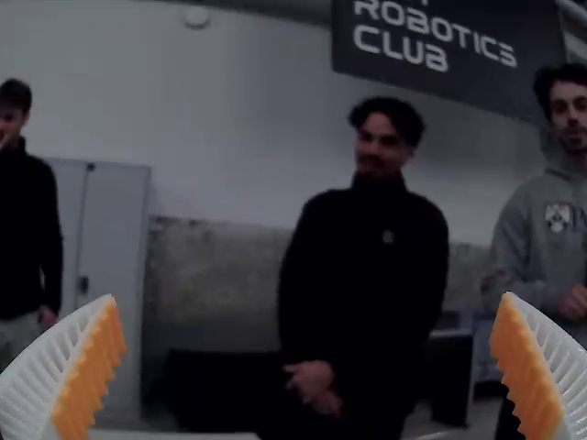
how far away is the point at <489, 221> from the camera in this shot Somewhere near 4520 mm.
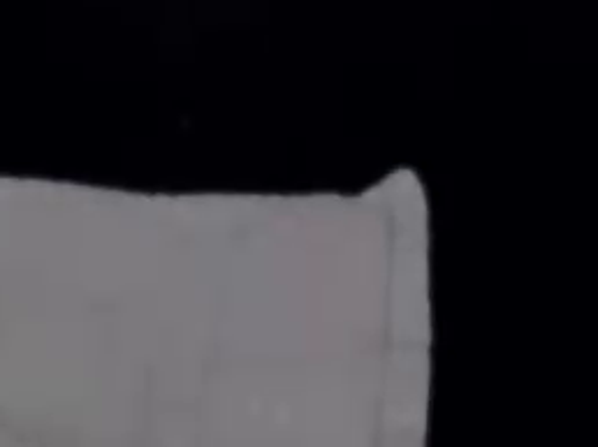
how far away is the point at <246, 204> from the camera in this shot Somewhere near 476 mm.
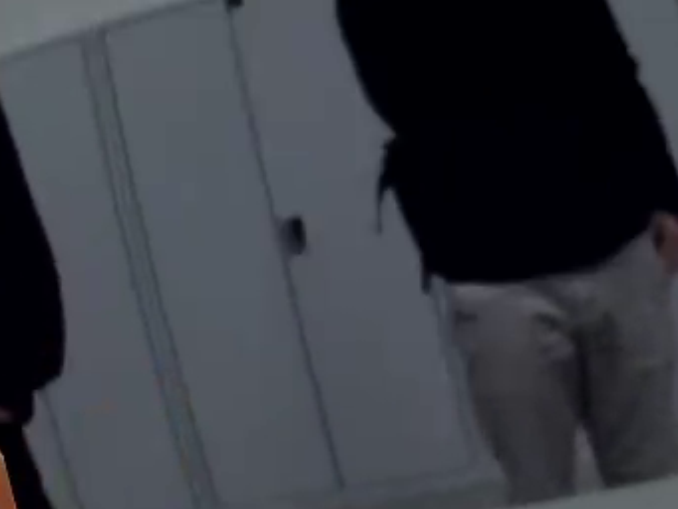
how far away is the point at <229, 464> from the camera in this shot Somewhere near 3741 mm.
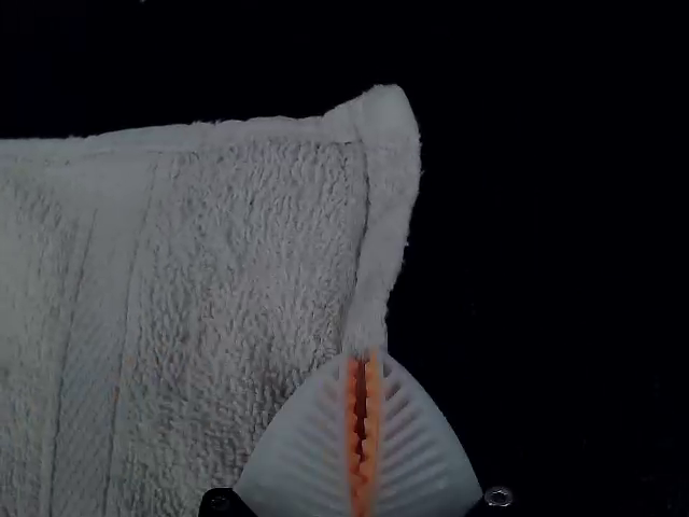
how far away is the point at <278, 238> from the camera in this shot Somewhere near 131 mm.
